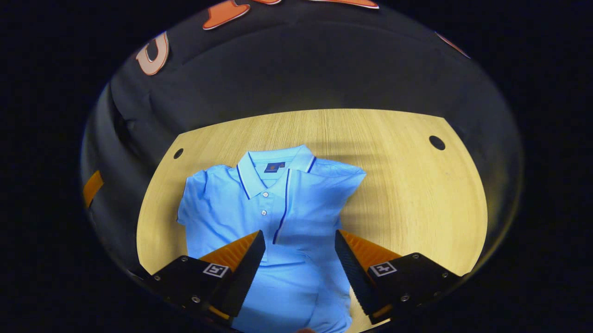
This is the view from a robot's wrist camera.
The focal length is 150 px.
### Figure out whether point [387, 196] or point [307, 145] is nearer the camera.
Point [387, 196]

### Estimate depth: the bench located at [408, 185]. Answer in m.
Around 0.215 m

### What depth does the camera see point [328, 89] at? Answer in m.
Around 0.301 m

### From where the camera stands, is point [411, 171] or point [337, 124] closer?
Point [411, 171]

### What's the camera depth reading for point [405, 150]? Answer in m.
Around 0.257 m

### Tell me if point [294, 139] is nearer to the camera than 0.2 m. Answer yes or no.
No

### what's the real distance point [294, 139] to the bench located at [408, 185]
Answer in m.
Around 0.262 m

